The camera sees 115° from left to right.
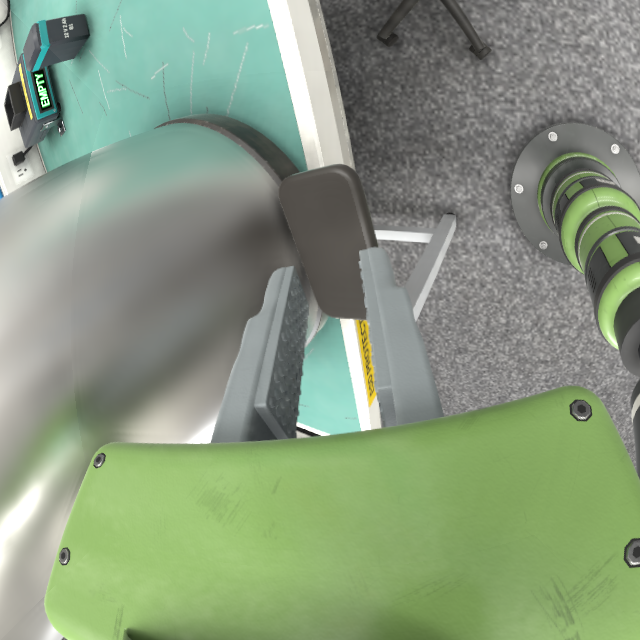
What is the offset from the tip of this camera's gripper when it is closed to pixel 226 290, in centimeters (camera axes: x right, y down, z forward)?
(-5.2, 1.1, 0.7)

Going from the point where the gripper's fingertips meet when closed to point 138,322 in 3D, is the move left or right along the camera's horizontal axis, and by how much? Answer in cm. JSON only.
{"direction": "left", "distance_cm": 8.0}

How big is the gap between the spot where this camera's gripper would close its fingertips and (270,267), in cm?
4.6

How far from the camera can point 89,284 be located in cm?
10.2

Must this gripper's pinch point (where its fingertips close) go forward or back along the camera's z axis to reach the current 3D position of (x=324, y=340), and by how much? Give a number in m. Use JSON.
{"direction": "forward", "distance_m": 0.154}

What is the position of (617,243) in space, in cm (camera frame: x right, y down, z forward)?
(42.9, -11.0, 30.5)

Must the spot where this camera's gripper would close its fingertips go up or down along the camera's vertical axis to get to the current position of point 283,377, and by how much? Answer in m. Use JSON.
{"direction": "down", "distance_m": 0.042}

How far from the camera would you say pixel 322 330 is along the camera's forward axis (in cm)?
29.0

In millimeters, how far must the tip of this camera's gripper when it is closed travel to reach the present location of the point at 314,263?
43

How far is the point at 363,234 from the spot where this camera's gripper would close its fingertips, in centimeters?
2.7

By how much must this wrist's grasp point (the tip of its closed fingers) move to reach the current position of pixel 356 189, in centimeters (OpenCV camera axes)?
(1.2, -3.7, 0.0)

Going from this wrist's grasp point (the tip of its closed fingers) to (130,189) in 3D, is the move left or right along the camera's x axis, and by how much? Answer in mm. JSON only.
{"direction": "left", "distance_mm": 97}

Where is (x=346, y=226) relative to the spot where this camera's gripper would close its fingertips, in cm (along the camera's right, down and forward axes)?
(0.8, -2.3, 1.5)

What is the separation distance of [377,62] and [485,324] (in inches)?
38.06

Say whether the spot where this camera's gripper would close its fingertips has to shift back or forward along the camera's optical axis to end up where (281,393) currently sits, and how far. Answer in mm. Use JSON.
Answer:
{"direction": "back", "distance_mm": 57}

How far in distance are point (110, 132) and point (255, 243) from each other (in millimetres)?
292

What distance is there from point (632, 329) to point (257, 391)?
0.412 metres

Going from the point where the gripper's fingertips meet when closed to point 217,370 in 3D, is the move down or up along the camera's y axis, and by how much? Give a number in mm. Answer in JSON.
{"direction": "down", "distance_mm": 51}

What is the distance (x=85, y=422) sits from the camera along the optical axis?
0.308 feet

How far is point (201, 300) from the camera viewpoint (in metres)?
0.139
